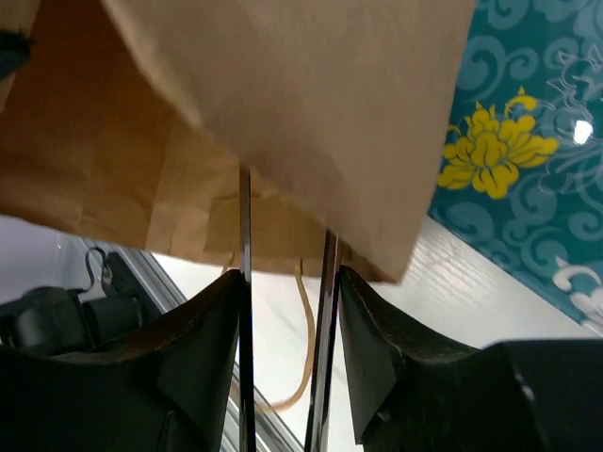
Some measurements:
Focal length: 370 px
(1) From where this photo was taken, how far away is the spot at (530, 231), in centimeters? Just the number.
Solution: 19.9
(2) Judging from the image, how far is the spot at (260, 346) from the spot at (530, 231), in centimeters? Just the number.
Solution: 25.0
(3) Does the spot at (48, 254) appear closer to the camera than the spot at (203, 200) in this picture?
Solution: no
